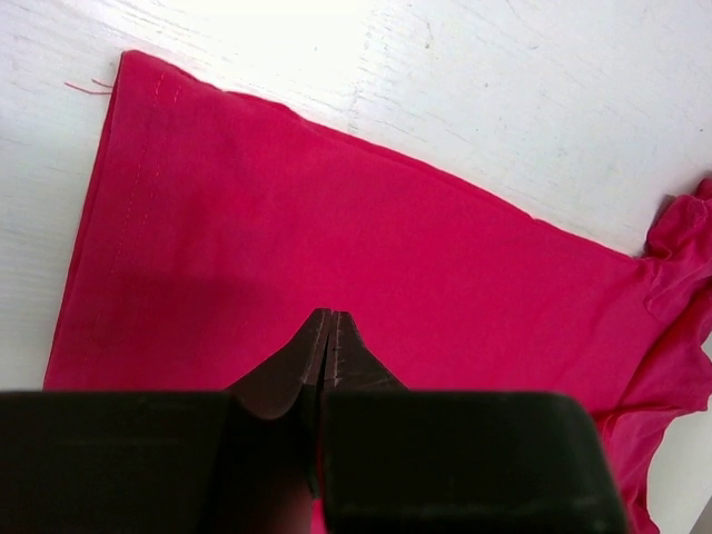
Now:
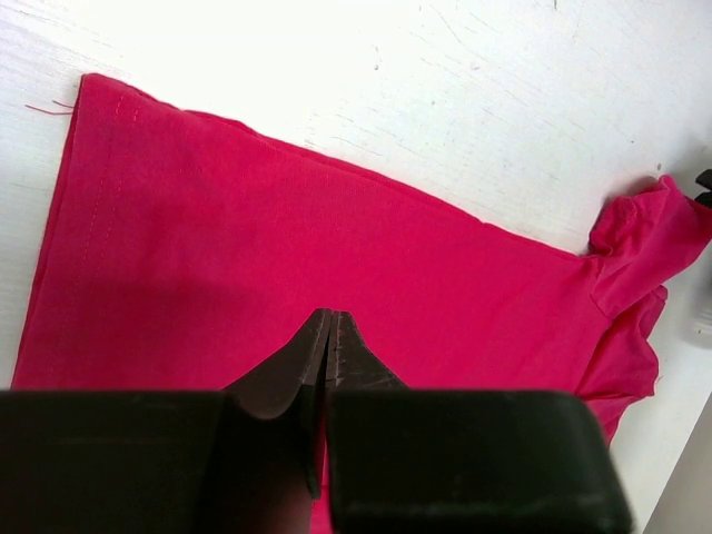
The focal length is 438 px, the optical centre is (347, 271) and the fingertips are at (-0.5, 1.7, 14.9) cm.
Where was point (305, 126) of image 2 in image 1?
[349, 109]
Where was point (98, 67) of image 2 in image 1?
[135, 43]
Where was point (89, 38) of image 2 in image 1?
[127, 12]
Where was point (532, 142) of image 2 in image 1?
[590, 130]
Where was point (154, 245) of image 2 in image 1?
[190, 234]
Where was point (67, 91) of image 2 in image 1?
[103, 69]
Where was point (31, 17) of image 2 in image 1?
out of view
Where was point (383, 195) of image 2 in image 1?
[428, 186]
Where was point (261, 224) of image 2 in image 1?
[302, 215]
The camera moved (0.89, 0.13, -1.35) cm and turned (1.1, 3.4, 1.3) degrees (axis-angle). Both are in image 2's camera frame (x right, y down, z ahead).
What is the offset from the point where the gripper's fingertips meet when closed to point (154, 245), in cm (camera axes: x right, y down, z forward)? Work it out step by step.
In image 1: (190, 234)
Lens distortion: small
Without the rotation = (190, 234) rotated by (-1.1, -3.4, -1.3) degrees = (160, 246)
Parallax in x = 160 - 154 = 6 px, too small to triangulate
Depth by eye ≈ 20.4 cm
Right of the camera = (x - centre x) × depth / focal length = (154 - 347) × 20.4 / 438 = -9.0 cm
Down from the camera = (y - centre y) × depth / focal length = (245 - 271) × 20.4 / 438 = -1.2 cm
From the fingertips = (right, down, depth) - fingertips = (-9.0, -1.2, 20.4) - (-0.5, 1.7, 14.9) = (-8.5, -2.9, 5.5) cm
Would closing now pinch that exact spot? no
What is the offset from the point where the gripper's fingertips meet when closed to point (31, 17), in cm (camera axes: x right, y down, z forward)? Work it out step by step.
In image 1: out of view, so can't triangulate
Depth by eye ≈ 16.0 cm
Right of the camera ≈ -11.7 cm
Down from the camera ≈ -9.4 cm
From the fingertips = (right, down, depth) - fingertips = (-11.7, -9.4, 16.0) - (-0.5, 1.7, 14.9) = (-11.2, -11.1, 1.1) cm
Would closing now pinch that exact spot? no
